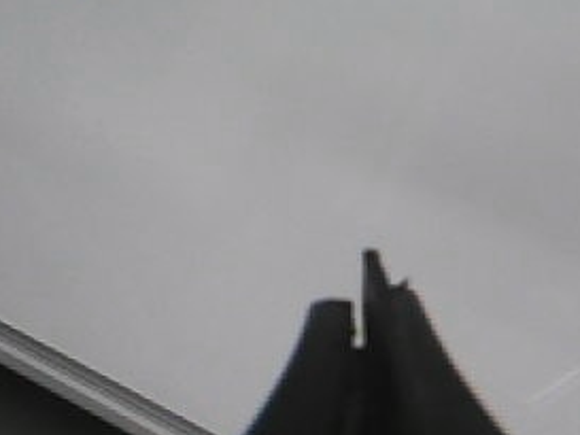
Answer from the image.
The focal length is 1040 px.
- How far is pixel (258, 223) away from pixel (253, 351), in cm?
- Approx. 5.2 centimeters.
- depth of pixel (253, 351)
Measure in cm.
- Approx. 41.9 centimeters.
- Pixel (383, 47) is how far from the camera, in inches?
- Approx. 14.0 inches.
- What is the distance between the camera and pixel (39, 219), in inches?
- Approx. 17.9 inches.
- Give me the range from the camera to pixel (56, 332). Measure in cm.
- Approx. 46.8 centimeters.
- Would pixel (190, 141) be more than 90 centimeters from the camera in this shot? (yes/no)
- No.
